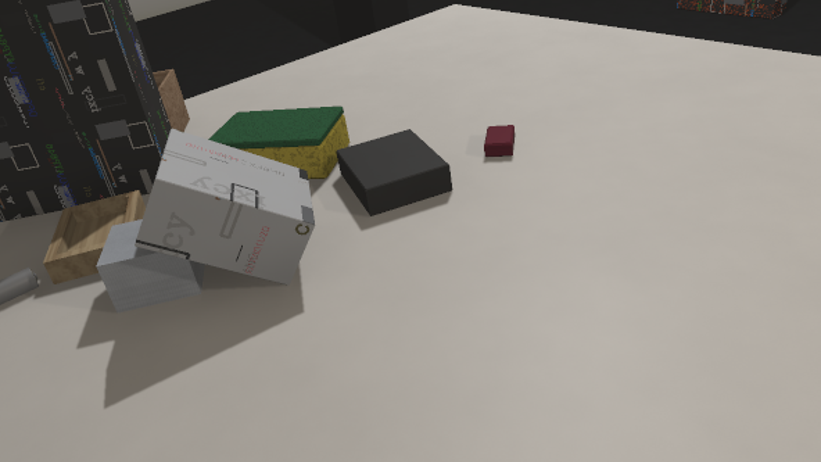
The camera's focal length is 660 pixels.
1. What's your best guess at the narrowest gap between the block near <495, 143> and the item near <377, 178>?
approximately 1.6 inches
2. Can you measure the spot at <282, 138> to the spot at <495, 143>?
approximately 6.3 inches
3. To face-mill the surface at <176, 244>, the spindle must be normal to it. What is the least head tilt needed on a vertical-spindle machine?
approximately 90 degrees
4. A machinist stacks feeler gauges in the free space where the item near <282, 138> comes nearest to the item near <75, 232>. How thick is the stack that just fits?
approximately 2.2 inches
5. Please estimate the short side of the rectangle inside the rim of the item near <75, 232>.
approximately 1.6 inches
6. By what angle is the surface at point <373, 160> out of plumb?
approximately 90 degrees
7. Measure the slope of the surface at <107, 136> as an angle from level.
approximately 90 degrees
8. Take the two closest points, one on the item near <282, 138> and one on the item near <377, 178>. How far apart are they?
approximately 0.3 inches
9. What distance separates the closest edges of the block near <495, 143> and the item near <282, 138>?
approximately 4.5 inches
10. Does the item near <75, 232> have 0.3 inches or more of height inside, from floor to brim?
yes
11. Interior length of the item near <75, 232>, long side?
approximately 2.5 inches
